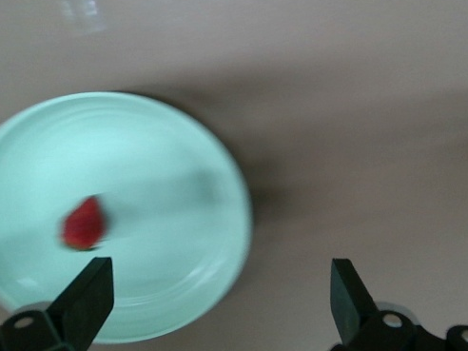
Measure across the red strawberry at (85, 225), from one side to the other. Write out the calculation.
Real size ≈ 2.8 cm
Edges: (72, 212), (99, 239)
Size in pixels = sqrt((99 - 72)^2 + (239 - 212)^2) = 38 px
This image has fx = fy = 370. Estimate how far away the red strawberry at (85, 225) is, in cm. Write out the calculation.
Distance = focal length * real size / size in pixels = 370 * 2.8 / 38 = 27.3 cm
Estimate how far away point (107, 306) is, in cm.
14.5
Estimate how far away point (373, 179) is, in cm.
29.9
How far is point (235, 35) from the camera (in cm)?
26.3
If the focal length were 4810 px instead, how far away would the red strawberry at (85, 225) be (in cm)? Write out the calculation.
Distance = focal length * real size / size in pixels = 4810 * 2.8 / 38 = 354.4 cm
